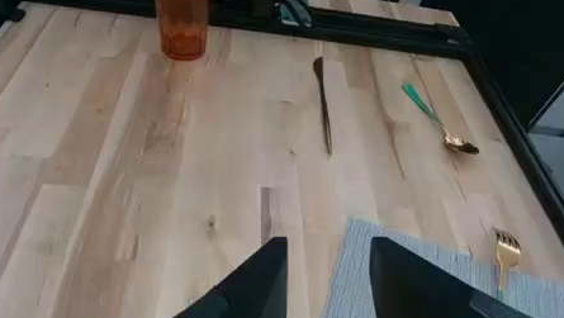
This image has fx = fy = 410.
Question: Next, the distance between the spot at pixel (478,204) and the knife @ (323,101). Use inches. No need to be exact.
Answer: approximately 10 inches

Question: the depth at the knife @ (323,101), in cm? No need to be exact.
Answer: approximately 58 centimeters

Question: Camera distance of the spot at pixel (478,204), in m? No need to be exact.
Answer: approximately 0.50 meters

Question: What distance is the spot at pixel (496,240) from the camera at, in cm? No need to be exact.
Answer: approximately 46 centimeters

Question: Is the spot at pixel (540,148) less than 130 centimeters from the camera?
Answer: nope

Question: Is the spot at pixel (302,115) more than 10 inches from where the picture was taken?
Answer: yep

